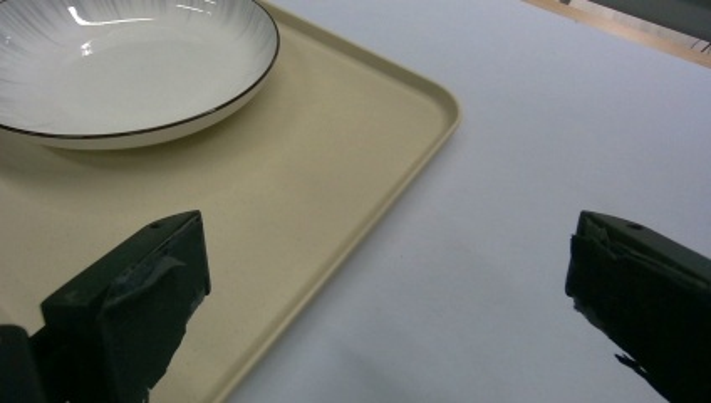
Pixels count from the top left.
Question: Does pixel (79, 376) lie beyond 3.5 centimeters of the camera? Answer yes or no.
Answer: yes

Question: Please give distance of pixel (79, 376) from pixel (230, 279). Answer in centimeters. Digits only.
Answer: 11

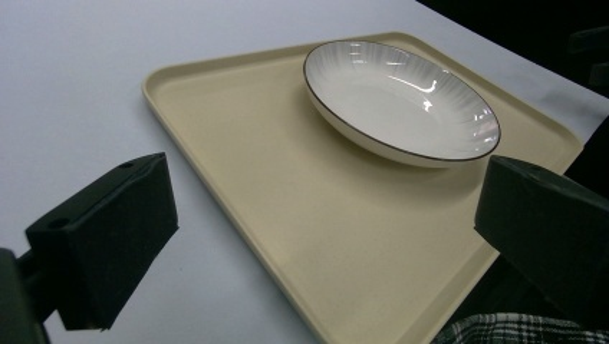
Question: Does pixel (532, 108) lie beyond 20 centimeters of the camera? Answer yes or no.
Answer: yes

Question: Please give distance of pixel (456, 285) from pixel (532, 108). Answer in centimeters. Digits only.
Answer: 29

